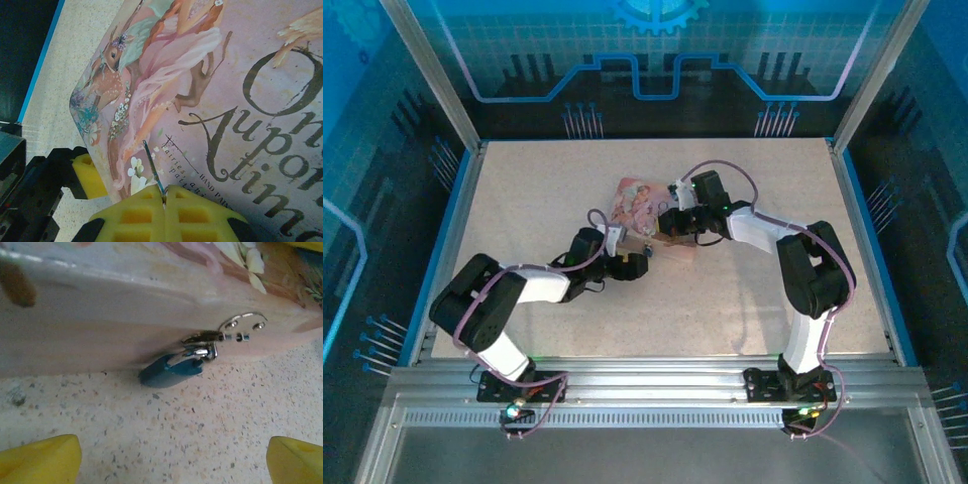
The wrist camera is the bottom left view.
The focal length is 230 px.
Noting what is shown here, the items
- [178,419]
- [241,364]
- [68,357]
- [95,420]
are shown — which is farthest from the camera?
[241,364]

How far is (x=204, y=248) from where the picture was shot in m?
0.071

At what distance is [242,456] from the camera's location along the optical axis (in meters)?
0.165

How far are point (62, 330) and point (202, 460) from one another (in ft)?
0.391

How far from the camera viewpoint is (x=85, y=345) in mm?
84

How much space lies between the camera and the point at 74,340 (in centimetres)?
7.8

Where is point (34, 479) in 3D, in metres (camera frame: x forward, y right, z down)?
(0.066, -0.036, 0.033)

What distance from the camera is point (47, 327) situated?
0.066 meters

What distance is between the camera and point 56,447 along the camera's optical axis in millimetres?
80

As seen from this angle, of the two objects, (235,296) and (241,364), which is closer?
(235,296)

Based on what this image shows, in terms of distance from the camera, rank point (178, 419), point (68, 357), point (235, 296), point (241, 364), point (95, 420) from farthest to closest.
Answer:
point (241, 364) → point (178, 419) → point (95, 420) → point (68, 357) → point (235, 296)

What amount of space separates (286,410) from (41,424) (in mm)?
199

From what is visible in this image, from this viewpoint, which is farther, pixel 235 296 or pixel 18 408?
pixel 18 408

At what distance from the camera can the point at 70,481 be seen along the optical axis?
3.45 inches

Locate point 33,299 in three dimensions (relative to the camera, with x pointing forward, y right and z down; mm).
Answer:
(52, -28, -14)

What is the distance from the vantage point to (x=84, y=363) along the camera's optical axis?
107mm

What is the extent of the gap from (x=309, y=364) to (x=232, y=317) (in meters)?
0.230

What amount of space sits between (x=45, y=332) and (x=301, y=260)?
11.5cm

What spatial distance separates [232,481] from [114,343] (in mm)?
129

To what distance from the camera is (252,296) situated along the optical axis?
0.076 m

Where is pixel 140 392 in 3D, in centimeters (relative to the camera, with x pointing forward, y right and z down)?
(13.9, -1.2, 1.7)

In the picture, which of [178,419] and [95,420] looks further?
[178,419]

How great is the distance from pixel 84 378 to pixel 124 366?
2.2 cm
